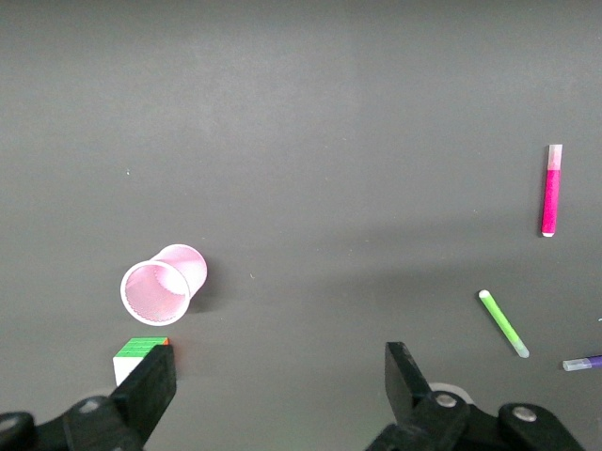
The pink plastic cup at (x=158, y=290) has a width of 0.086 meters.
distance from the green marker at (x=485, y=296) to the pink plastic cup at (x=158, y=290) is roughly 0.492 meters
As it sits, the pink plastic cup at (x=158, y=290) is 0.094 meters tall.
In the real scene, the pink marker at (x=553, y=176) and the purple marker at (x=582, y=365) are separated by 0.307 meters, point to point.
